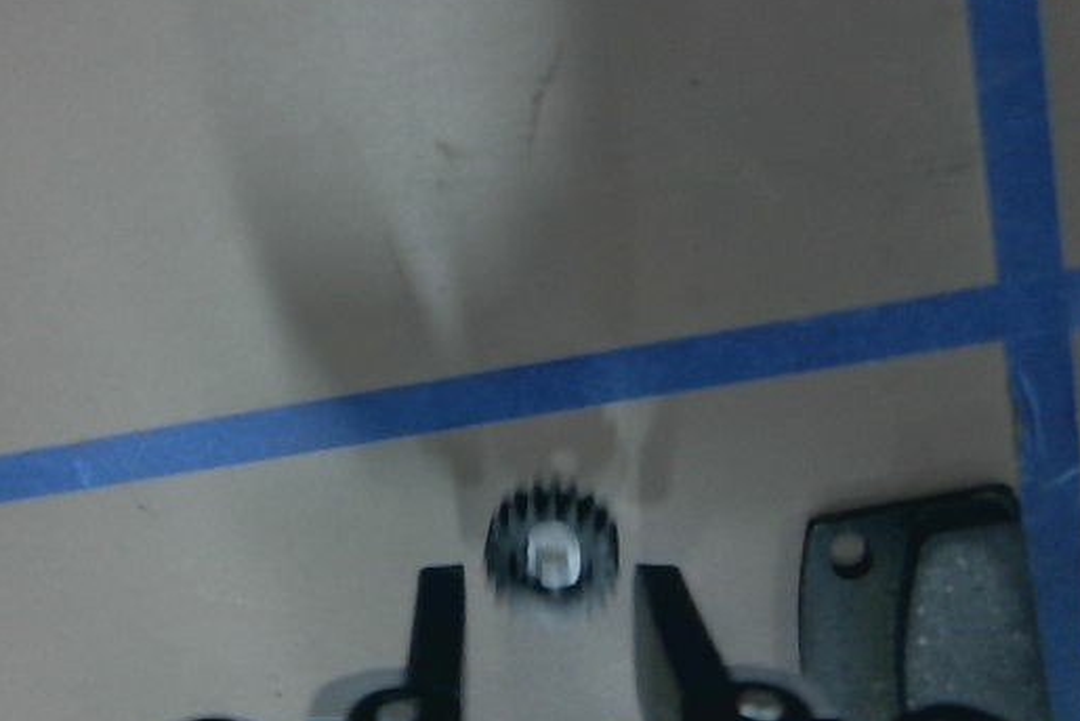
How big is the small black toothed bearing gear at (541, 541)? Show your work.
True size ≈ 2.4 cm
Edge pixels: (486, 541), (616, 541)
Apparent size = 616 − 486 = 130 px
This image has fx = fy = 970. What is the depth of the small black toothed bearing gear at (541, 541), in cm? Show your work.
Distance = focal length × true size ÷ apparent size = 970 × 2.4 ÷ 130 = 17.9 cm
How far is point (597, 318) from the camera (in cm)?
16.7
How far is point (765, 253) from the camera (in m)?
0.161
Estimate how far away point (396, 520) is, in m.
0.183
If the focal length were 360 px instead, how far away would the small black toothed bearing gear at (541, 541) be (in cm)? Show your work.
Distance = focal length × true size ÷ apparent size = 360 × 2.4 ÷ 130 = 6.6 cm
